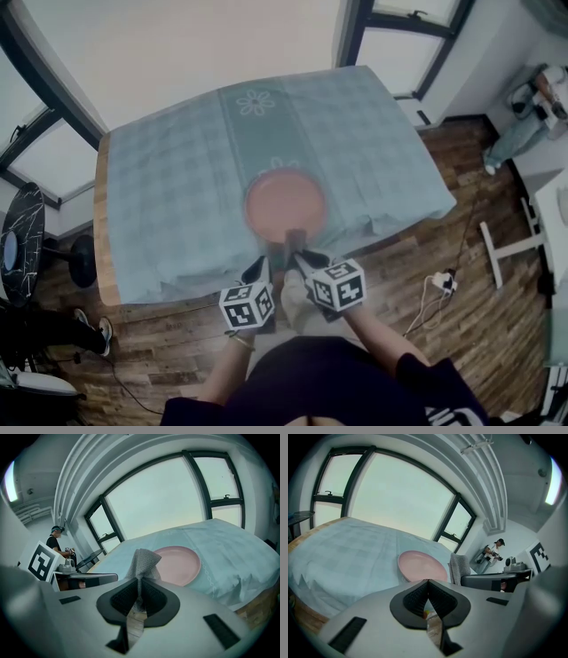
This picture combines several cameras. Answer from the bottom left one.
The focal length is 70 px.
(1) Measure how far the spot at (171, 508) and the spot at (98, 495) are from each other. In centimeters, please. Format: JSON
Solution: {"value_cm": 144.3}
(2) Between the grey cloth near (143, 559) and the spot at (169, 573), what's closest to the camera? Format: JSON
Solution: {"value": "grey cloth near (143, 559)"}
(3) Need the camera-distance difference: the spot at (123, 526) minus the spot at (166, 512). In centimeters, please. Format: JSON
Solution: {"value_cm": 43.8}
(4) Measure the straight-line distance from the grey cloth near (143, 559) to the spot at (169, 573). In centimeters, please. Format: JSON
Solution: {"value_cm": 19.3}
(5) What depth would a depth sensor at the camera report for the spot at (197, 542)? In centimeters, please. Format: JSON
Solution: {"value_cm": 30.9}
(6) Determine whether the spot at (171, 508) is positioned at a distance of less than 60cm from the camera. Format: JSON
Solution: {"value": false}
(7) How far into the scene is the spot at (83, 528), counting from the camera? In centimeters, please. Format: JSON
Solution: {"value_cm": 154.5}
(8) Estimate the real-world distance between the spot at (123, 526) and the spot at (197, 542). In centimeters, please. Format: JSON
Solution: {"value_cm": 132.9}
